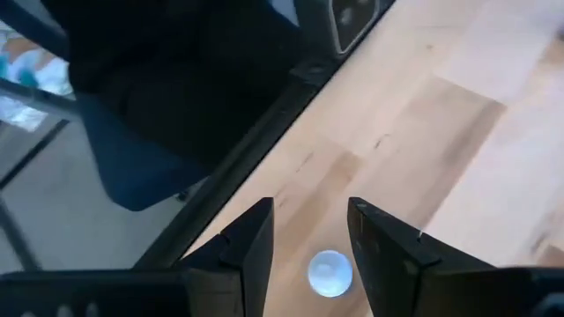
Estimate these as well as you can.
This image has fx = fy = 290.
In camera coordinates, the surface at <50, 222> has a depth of 107.6 cm.
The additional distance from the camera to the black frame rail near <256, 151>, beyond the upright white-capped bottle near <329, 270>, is 3.7 cm.
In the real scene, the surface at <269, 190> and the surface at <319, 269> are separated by 5.2 cm, point to point.
